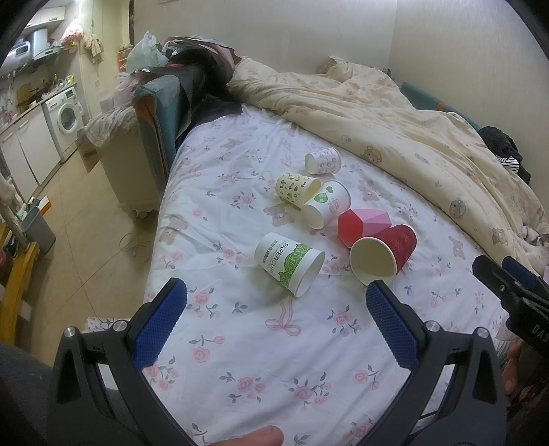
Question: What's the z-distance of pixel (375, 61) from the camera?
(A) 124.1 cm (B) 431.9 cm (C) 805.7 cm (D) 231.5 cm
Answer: (A) 124.1 cm

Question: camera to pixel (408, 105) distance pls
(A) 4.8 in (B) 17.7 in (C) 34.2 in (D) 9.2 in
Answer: (C) 34.2 in

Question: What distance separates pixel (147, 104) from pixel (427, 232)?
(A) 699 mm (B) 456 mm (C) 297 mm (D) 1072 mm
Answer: (A) 699 mm

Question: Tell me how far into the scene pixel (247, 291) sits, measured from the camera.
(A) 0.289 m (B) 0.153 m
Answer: (A) 0.289 m

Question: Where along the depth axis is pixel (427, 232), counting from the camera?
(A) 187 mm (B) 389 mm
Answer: (B) 389 mm

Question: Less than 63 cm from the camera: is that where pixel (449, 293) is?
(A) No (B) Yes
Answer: (B) Yes

